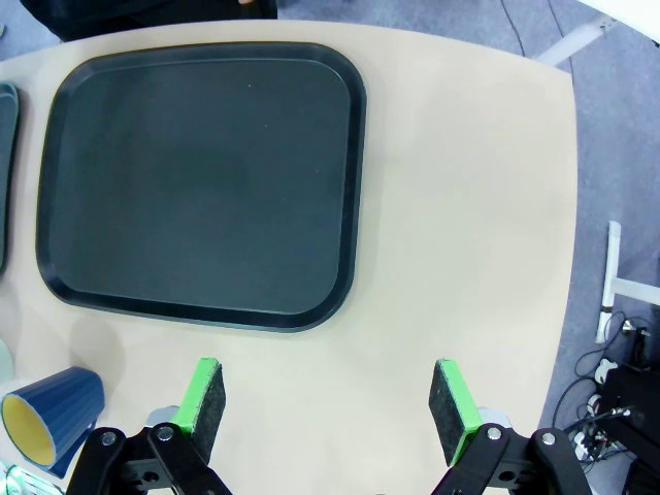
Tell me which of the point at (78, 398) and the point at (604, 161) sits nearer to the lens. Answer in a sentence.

Looking at the point at (78, 398) and the point at (604, 161), the camera sits closer to the point at (78, 398).

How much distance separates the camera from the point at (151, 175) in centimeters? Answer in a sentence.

The camera depth at the point at (151, 175) is 32.8 cm.

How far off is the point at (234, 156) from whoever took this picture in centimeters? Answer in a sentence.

In this image, the depth of the point at (234, 156) is roughly 32.7 cm.

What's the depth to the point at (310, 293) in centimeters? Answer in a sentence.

The camera depth at the point at (310, 293) is 33.9 cm.

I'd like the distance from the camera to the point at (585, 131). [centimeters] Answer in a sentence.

From the viewpoint of this photo, the point at (585, 131) is 113.0 cm away.

